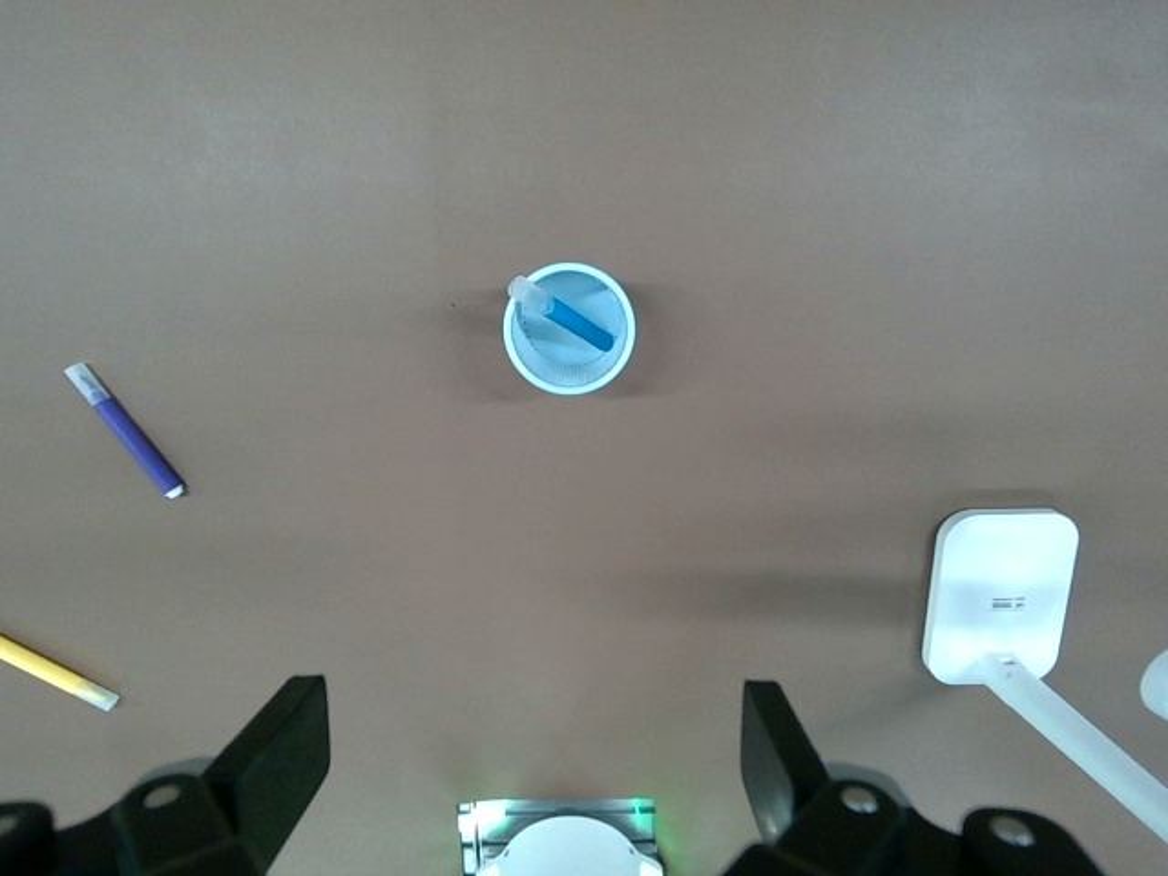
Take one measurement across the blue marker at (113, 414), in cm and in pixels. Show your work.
Physical size ≈ 13.5 cm
Opposite edges: (73, 366), (180, 496)
Size in the image = √((180 - 73)² + (496 - 366)²) = 168 px
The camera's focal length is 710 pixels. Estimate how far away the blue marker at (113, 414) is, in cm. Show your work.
Depth = focal length × physical size / size in the image = 710 × 13.5 / 168 = 57.1 cm
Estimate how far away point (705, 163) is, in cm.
54.7
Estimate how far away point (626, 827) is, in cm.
71.1
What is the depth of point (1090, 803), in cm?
70.5
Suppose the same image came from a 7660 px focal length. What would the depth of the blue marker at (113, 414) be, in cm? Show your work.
Depth = focal length × physical size / size in the image = 7660 × 13.5 / 168 = 615.5 cm
